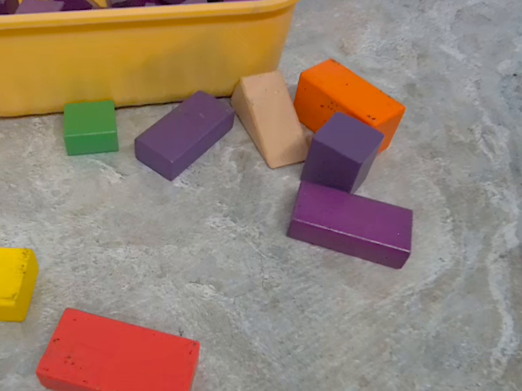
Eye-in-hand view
Question: Measured from the yellow storage bin seen at (136, 55), is the green cube seen at (87, 116) up or down in the camera frame?
Answer: down

Question: Based on the image, is the green cube seen at (87, 116) less than 0.014 m across? True or false?
Answer: false

